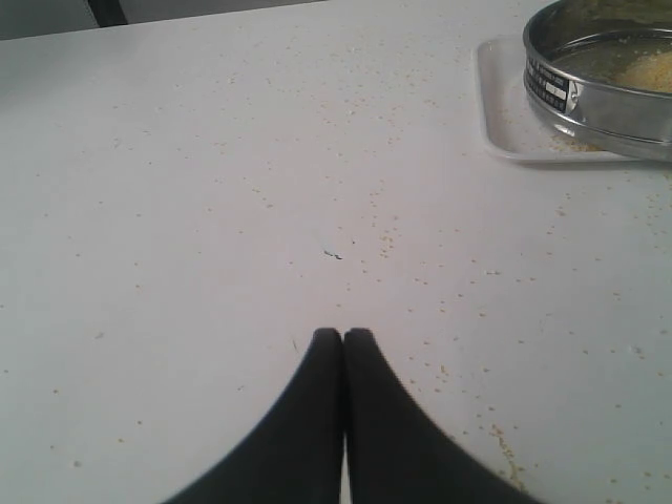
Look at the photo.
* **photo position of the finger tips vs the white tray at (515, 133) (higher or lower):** lower
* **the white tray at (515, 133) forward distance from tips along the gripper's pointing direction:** 12.0 inches
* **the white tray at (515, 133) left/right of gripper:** right
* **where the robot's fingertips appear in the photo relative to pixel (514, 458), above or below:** above
